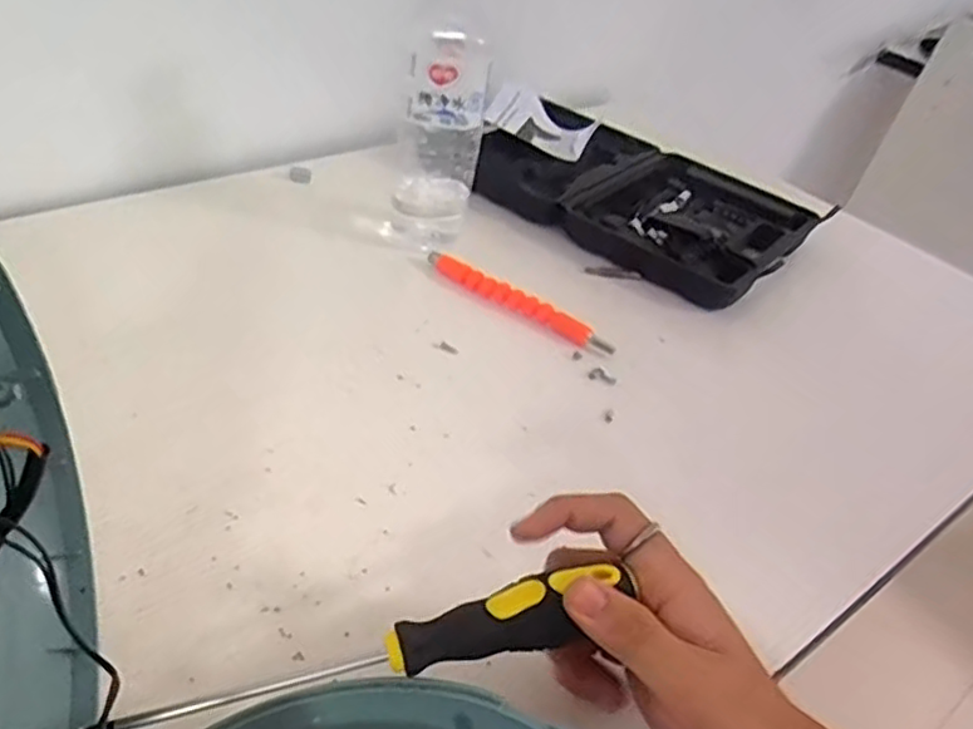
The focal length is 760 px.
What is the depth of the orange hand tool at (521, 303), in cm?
58.6
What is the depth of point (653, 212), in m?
0.692
